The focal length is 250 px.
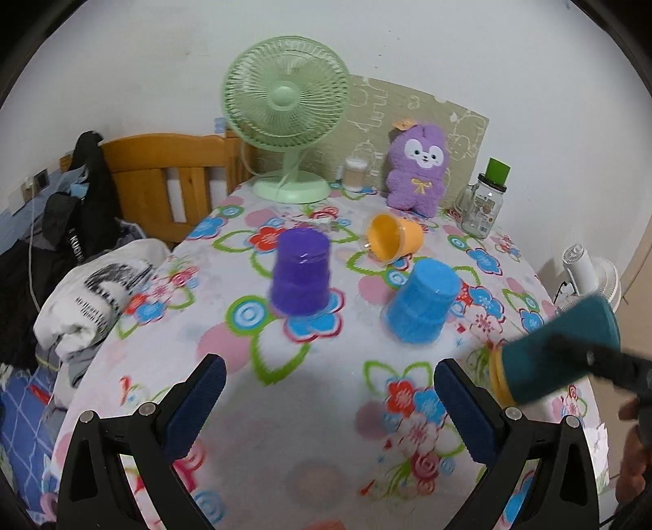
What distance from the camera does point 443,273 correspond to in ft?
0.76

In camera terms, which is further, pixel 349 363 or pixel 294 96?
pixel 294 96

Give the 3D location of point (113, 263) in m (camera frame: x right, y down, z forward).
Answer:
(-0.473, -0.045, 0.398)

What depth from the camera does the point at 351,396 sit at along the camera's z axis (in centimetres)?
21.0

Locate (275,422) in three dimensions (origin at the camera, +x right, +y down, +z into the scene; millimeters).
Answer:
(-44, 114, 182)

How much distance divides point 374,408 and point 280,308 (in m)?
0.14

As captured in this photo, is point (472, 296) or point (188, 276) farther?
point (472, 296)

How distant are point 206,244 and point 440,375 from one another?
35.2 cm

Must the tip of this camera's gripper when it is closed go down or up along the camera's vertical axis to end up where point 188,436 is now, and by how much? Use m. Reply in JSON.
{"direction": "down", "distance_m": 0.020}

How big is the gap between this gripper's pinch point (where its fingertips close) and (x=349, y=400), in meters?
0.10

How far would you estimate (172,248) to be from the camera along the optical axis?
2.441 ft

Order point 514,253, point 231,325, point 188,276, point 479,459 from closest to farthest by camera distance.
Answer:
point 479,459
point 231,325
point 188,276
point 514,253

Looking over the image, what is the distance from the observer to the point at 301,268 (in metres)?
0.23

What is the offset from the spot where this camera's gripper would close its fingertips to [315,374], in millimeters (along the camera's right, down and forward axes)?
(-12, 48, 92)

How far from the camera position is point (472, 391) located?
0.258ft

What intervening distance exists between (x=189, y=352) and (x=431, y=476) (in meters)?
0.25

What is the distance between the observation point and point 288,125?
1.139ft

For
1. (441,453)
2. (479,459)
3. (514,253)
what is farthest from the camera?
(514,253)

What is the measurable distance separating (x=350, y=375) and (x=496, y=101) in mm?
691

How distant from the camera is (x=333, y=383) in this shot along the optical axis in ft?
0.71

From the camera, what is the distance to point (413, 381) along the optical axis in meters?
0.23

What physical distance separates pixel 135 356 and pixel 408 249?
1.223 feet

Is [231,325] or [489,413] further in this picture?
[231,325]

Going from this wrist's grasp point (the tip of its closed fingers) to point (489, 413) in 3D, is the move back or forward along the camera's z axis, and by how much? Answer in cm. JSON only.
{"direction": "back", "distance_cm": 6.5}

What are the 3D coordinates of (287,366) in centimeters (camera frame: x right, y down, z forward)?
(-3.9, 7.6, 22.4)

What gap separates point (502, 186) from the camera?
0.41 meters

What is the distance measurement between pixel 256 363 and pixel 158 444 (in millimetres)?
175
